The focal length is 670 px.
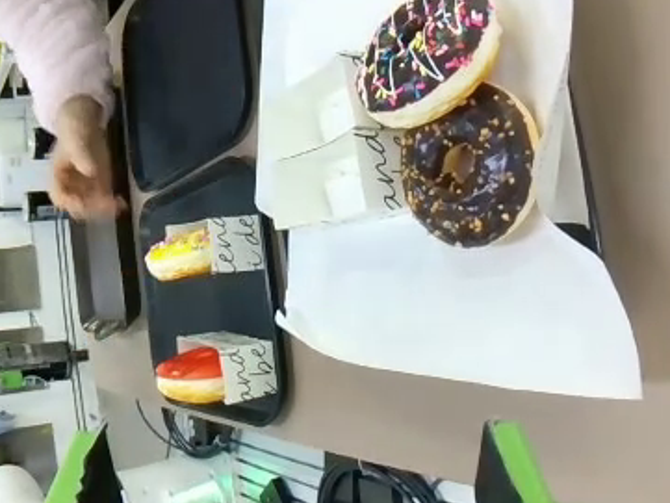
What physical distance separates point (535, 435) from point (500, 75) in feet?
0.682

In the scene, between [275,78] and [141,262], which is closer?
[275,78]

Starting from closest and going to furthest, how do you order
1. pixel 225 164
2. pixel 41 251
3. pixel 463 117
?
pixel 463 117 < pixel 225 164 < pixel 41 251

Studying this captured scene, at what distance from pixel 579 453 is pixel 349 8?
332 millimetres

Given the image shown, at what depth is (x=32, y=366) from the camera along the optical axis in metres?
0.765

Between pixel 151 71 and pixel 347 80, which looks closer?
pixel 347 80

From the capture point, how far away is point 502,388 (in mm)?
401

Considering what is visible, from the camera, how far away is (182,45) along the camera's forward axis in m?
0.742

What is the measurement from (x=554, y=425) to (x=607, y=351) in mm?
83

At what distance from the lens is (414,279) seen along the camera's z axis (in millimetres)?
432

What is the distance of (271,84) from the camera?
1.752 ft

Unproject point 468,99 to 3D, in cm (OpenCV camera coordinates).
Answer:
(7.3, -8.2, 35.3)

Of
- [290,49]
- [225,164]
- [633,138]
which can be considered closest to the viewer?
[633,138]

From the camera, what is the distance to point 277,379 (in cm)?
60.4

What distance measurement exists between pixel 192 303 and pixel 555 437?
50.2 cm

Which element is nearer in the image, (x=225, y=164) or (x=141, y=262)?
(x=225, y=164)

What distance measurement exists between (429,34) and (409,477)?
0.510 meters

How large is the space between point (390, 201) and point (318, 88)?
0.099m

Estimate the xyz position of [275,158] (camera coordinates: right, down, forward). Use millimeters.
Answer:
(-45, -71, 513)

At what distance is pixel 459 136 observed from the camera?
14.06 inches

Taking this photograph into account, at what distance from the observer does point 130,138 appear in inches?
35.30

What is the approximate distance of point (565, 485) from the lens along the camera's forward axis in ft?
1.181

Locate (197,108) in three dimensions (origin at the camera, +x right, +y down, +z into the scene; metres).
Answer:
(-0.150, -0.158, 0.719)
